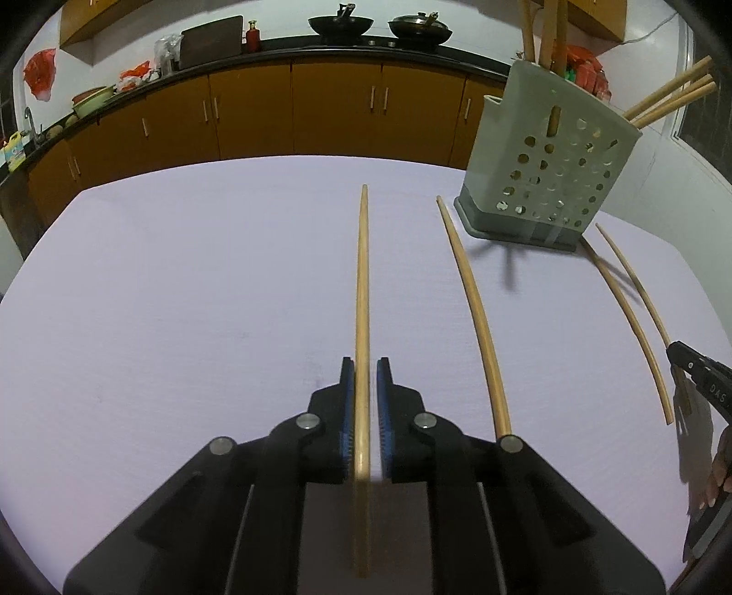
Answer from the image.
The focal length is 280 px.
<question>Depth-wise, which is further back, the spot at pixel <366, 516> or the spot at pixel <383, 252>? Tell me briefly.</question>
<answer>Looks like the spot at pixel <383, 252>.</answer>
<question>Ranking the spot at pixel <210, 167> and the spot at pixel <141, 272> by distance from the camera, which comes out farther? Tell me briefly.</question>
<answer>The farther one is the spot at pixel <210, 167>.</answer>
<question>Could you estimate how far the spot at pixel <604, 307> is from the camera? Tell me briefly.</question>
<answer>18.0 cm from the camera.</answer>
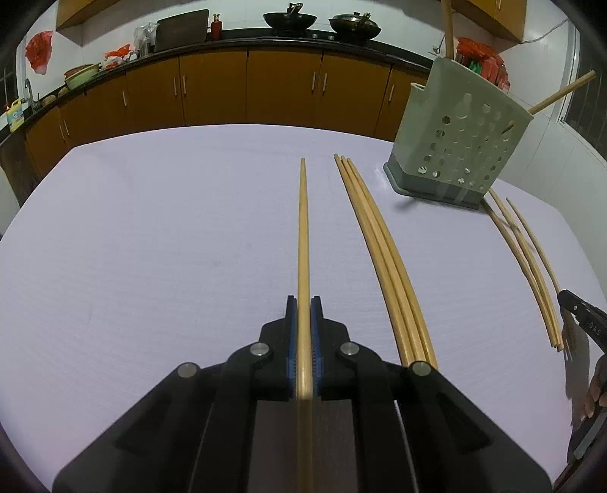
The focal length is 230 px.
<question>Depth-wise, which is further back, the spot at pixel <321, 375> or the spot at pixel <372, 311>? Tell me briefly.</question>
<answer>Looks like the spot at pixel <372, 311>.</answer>
<question>Ranking the spot at pixel <402, 150> and the spot at pixel <415, 118> by distance from the camera, which comes out farther? Tell me briefly.</question>
<answer>The farther one is the spot at pixel <402, 150>.</answer>
<question>Could you estimate how far the spot at pixel <232, 236> is from the camera? Tell me briefly.</question>
<answer>16.4 cm from the camera.</answer>
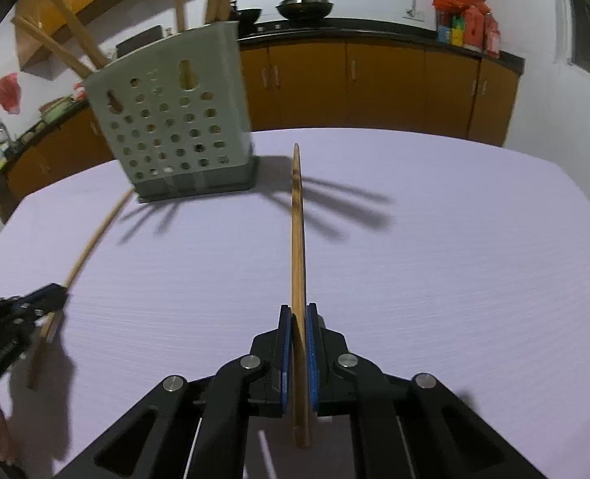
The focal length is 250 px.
<question>Depth-wise, which is further back, the spot at pixel <182, 311> or the spot at pixel <326, 61>? Tell me briefly.</question>
<answer>Looks like the spot at pixel <326, 61>.</answer>
<question>Ranking the spot at pixel <303, 201> and the spot at pixel <223, 326> by distance from the camera, which comes out farther? Tell me briefly.</question>
<answer>The farther one is the spot at pixel <303, 201>.</answer>
<question>Could you estimate how far the spot at pixel <169, 126> is from the camera? Tell me briefly.</question>
<answer>17.4 cm from the camera.</answer>
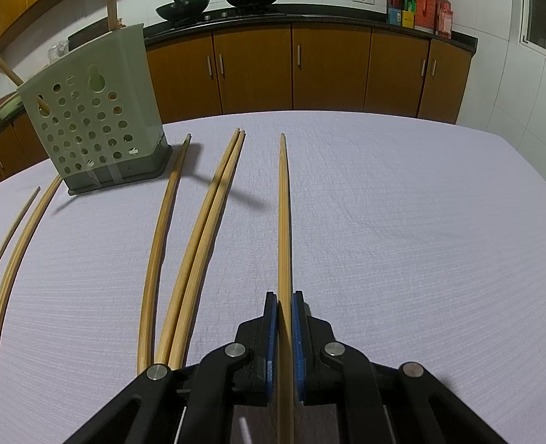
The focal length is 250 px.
<question>Depth-wise, which is further back, the spot at pixel <231, 350> or the spot at pixel <451, 163>? Tell me briefly.</question>
<answer>Looks like the spot at pixel <451, 163>.</answer>
<question>Ranking the spot at pixel <391, 62> and the spot at pixel <205, 259> by distance from the camera, which comes out farther? Tell me briefly.</question>
<answer>The farther one is the spot at pixel <391, 62>.</answer>
<question>Could you estimate how far the spot at pixel <233, 52> is from the camera? Tell me briefly.</question>
<answer>105.4 cm from the camera.</answer>
